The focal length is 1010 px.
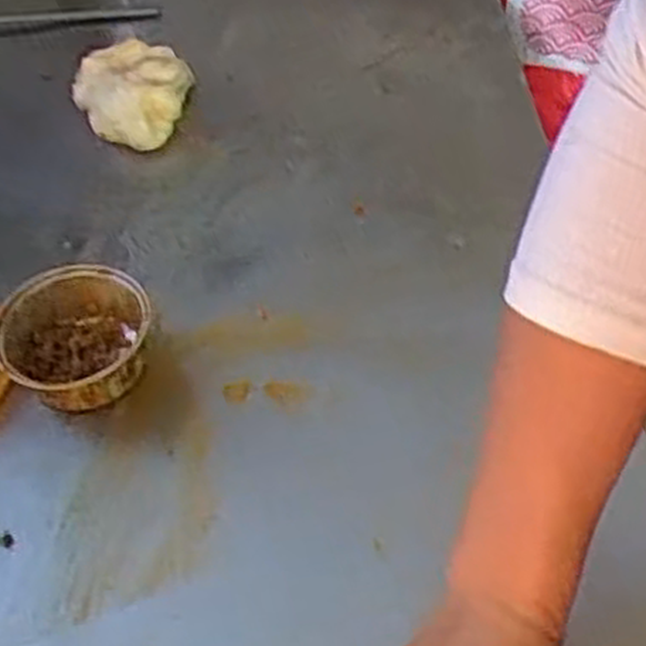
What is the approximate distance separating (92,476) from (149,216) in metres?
0.19

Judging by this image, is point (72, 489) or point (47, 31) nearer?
point (72, 489)

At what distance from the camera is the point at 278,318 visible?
2.038 ft

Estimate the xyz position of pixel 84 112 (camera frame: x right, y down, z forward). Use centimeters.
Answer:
(-16.3, -14.4, 70.0)

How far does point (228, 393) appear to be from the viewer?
1.822ft

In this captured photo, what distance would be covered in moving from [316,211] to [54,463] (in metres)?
0.24

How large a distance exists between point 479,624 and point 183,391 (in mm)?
238

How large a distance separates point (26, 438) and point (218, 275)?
0.537 feet

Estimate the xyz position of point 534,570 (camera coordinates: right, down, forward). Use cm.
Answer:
(8.1, 9.5, 38.7)

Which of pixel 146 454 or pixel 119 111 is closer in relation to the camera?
pixel 146 454

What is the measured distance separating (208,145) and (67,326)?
0.20 meters

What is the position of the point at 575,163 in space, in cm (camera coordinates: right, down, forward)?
(9.2, -5.8, 36.3)

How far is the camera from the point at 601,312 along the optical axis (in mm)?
369

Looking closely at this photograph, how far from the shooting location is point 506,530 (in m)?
0.39

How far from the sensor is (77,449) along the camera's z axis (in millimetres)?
542

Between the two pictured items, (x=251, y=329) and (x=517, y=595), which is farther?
(x=251, y=329)

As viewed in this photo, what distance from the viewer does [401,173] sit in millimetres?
700

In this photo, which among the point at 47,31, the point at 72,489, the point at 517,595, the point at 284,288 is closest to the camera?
the point at 517,595

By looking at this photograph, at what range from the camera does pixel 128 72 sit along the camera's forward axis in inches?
26.77

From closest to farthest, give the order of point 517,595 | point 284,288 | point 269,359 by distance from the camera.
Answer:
point 517,595 < point 269,359 < point 284,288

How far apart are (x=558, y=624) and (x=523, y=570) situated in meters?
0.02

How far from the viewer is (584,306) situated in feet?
1.21

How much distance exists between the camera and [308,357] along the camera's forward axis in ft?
1.96
